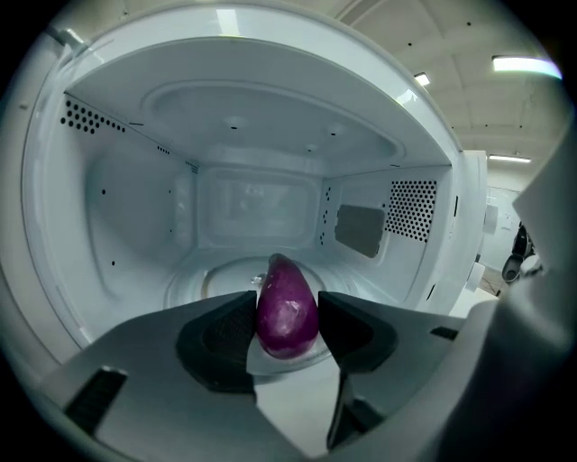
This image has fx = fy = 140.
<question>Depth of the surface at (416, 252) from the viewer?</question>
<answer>roughly 11.6 centimeters</answer>
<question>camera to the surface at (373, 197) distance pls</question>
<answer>roughly 17.8 centimeters</answer>
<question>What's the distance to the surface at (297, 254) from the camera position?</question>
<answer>roughly 29.9 centimeters</answer>
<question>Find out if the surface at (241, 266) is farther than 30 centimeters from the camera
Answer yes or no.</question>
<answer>no</answer>
